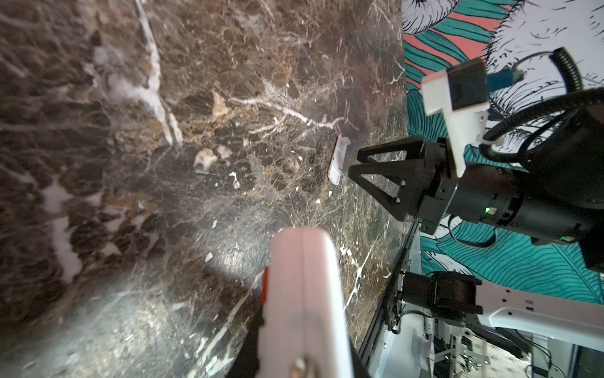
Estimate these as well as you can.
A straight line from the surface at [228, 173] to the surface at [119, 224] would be 65 millimeters long.
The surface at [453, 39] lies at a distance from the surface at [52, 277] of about 785 millimeters.
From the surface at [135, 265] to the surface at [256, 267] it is 84 millimeters.
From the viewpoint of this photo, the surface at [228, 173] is 150 millimeters away.
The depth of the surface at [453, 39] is 547 millimeters.
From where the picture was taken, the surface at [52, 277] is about 87 millimeters away.
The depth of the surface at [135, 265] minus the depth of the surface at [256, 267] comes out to -63 millimeters.
